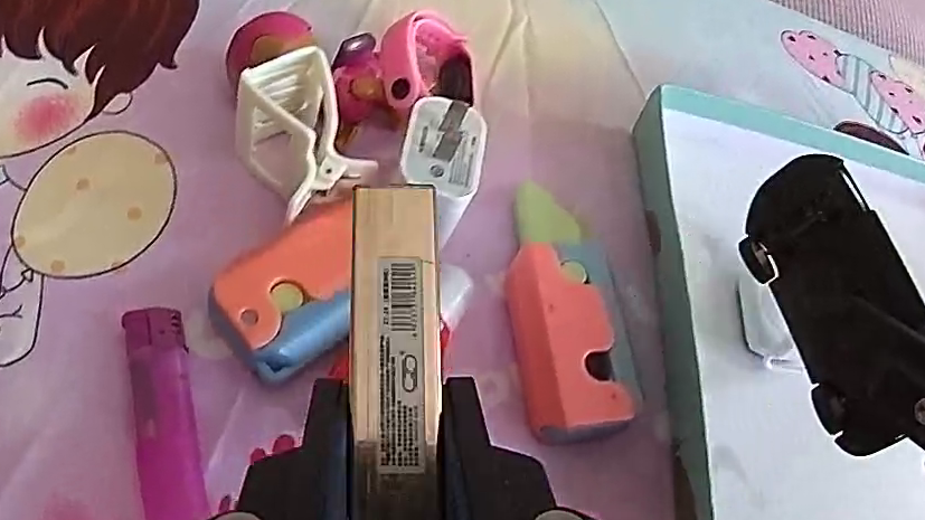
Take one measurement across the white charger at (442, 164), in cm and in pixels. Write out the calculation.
Actual size ~ 2.8 cm
Edges: (400, 153), (480, 175)
Size in the image = sqrt((480 - 400)**2 + (175 - 153)**2) = 83 px
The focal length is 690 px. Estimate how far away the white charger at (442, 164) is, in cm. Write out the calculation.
Depth = focal length * actual size / size in the image = 690 * 2.8 / 83 = 23.3 cm
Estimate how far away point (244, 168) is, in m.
0.26
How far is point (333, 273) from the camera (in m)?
0.22
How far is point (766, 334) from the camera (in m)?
0.24
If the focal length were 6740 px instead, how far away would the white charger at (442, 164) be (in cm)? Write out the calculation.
Depth = focal length * actual size / size in the image = 6740 * 2.8 / 83 = 227.4 cm
